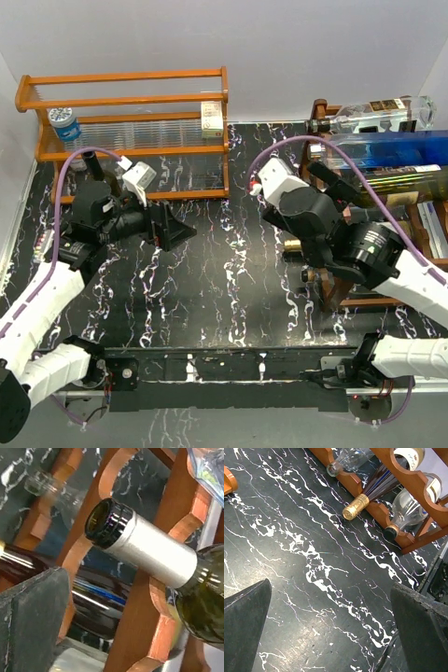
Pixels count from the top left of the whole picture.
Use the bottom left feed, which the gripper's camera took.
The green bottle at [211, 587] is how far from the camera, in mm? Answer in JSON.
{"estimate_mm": 229}

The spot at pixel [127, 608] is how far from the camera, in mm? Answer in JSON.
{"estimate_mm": 241}

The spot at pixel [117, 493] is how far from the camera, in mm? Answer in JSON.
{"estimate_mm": 533}

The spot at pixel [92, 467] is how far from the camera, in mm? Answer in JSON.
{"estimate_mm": 505}

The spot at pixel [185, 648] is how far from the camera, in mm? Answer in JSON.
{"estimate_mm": 450}

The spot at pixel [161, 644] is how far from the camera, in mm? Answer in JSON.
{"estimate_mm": 213}

